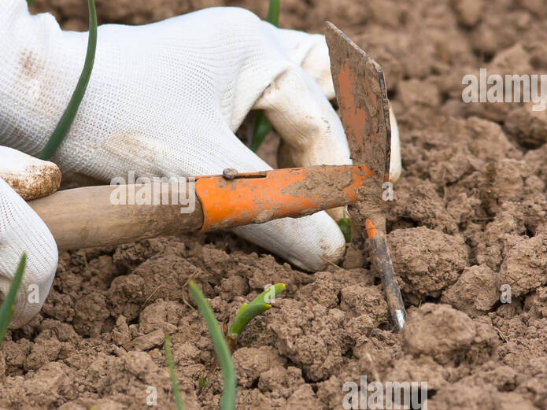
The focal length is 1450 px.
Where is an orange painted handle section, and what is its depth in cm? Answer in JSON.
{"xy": [275, 193], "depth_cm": 57.5}
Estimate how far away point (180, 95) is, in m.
0.611
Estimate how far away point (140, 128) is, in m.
0.610
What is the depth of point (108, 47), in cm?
61.5
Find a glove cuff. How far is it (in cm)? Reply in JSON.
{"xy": [3, 68], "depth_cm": 59.7}
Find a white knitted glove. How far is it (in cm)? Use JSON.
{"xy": [153, 98], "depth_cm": 60.8}
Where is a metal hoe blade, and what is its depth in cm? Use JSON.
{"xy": [367, 149], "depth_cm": 58.5}
